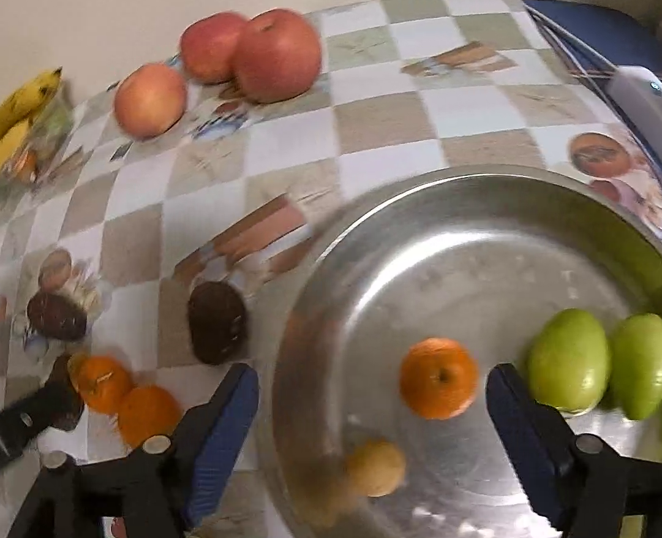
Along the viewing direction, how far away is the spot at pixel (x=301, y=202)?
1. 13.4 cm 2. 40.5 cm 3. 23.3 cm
3
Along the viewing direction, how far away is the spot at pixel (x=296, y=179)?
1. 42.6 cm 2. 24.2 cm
2
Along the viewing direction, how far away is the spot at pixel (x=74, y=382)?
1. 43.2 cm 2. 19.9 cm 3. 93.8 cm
2
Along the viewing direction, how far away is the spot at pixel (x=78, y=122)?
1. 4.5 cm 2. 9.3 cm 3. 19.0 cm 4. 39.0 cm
4
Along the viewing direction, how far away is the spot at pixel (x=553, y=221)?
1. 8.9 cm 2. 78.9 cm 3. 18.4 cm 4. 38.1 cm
3
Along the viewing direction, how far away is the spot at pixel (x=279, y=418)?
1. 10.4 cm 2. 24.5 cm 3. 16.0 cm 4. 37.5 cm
3
